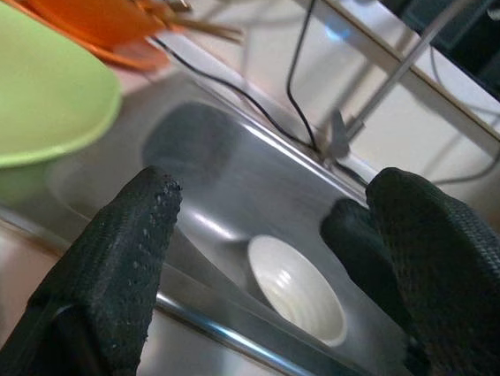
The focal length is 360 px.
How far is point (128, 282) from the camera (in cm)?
6.7
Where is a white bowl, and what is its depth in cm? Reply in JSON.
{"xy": [294, 287], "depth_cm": 50.9}
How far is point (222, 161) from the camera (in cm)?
50.5
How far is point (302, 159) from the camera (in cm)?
53.1
